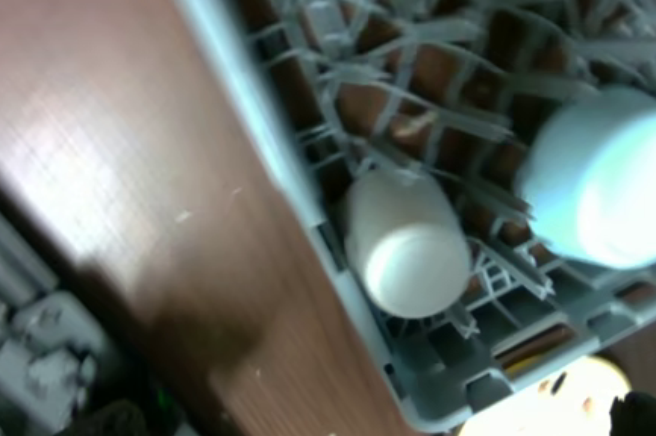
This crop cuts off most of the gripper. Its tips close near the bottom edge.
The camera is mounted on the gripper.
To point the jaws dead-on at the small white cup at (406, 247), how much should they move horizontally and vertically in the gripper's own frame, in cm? The gripper should go 1.8 cm to the right and 3.9 cm down.
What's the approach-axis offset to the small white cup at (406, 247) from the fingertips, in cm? About 16.0 cm, forward only.
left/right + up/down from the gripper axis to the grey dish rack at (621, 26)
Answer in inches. To center the grey dish rack at (621, 26) on the tool axis, the gripper moves 6.7 in to the right and 2.5 in up.
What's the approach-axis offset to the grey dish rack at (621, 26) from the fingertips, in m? Approximately 0.296 m.
